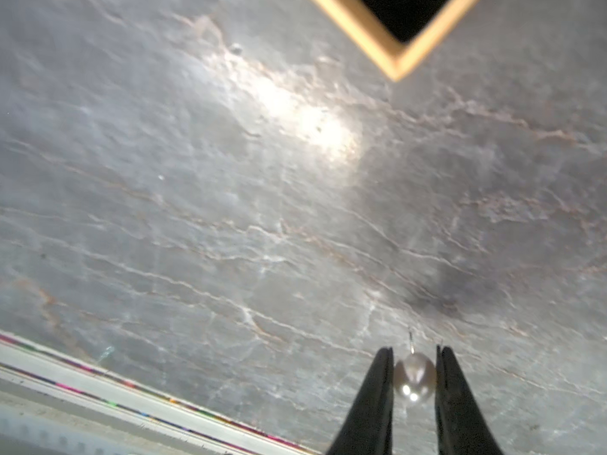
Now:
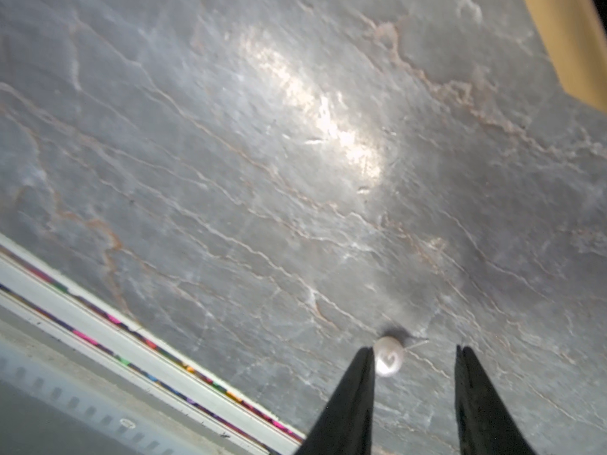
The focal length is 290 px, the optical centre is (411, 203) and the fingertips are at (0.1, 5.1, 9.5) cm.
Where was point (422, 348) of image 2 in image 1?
[371, 346]
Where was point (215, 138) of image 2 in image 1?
[90, 177]
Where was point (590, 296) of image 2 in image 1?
[519, 265]
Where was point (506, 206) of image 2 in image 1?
[400, 189]
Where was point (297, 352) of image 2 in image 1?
[256, 369]
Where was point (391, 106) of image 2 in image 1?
[242, 107]
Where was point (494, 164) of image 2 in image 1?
[370, 146]
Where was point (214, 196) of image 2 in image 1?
[115, 235]
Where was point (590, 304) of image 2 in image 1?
[521, 273]
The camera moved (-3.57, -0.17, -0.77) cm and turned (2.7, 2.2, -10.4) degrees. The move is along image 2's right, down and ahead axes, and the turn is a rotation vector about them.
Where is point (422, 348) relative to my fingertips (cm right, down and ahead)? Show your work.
Match in image 1: (371, 346)
Lens distortion: small
Without the rotation = (371, 346) rotated by (-2.7, -2.2, 10.4) degrees = (331, 354)
Disparity in x = 331 - 422 = -91 px
Pixels from centre = 331 - 411 = -80 px
Depth = (focal length · move right - pixels from centre · move ahead) / disparity = (290 · (-3.57) - (-80) · (-0.77)) / (-91) = (-1035.3 - 61.6) / (-91) = -1096.9 / (-91) = 12.1 cm
Right of the camera ≈ 0.5 cm
Down from the camera ≈ 5.7 cm
From the fingertips = (right, down, depth) - fingertips = (0.5, 5.7, 12.1) - (0.1, 5.1, 9.5) = (0.4, 0.6, 2.6) cm
Between the fingers? no
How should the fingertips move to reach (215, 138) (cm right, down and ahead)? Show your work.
Match in image 1: (90, 177)
Lens distortion: small
Without the rotation = (90, 177) rotated by (-2.7, -2.2, 10.4) degrees = (76, 129)
Disparity in x = 76 - 215 = -139 px
Pixels from centre = 76 - 411 = -335 px
Depth = (focal length · move right - pixels from centre · move ahead) / disparity = (290 · (-3.57) - (-335) · (-0.77)) / (-139) = (-1035.3 - 257.95) / (-139) = -1293.25 / (-139) = 9.3 cm
Right of the camera ≈ -6.4 cm
Down from the camera ≈ -1.9 cm
From the fingertips = (right, down, depth) - fingertips = (-6.4, -1.9, 9.3) - (0.1, 5.1, 9.5) = (-6.5, -7.0, -0.2) cm
Between the fingers? no
